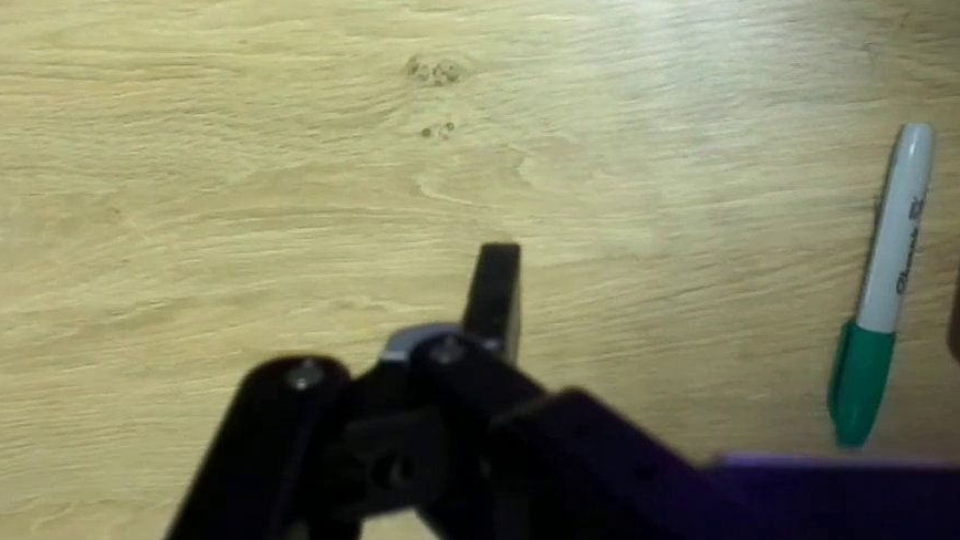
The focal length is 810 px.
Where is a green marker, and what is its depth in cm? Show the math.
Pixel: (887, 283)
Endpoints: (844, 449), (914, 124)
Size in pixels = √((914 - 844)² + (449 - 124)²) = 332 px
Physical size ≈ 14.1 cm
Depth = focal length · physical size / size in pixels = 810 · 14.1 / 332 = 34.4 cm
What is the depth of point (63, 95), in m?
0.389
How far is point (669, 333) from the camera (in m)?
0.360
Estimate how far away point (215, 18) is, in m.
0.374
